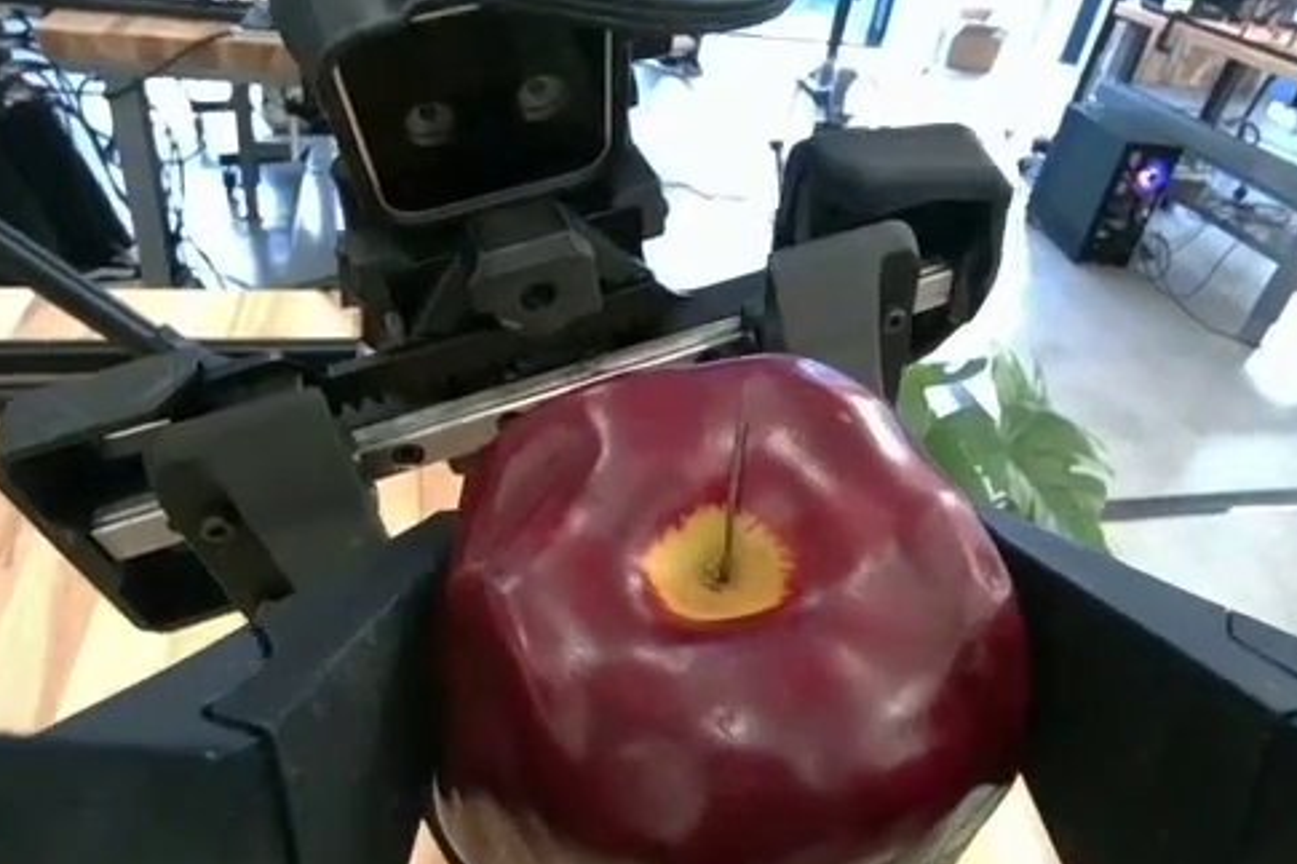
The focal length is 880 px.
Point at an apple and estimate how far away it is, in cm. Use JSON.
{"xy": [736, 670], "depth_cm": 7.7}
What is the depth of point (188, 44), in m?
1.377
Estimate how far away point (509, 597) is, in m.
0.082
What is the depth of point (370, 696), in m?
0.076
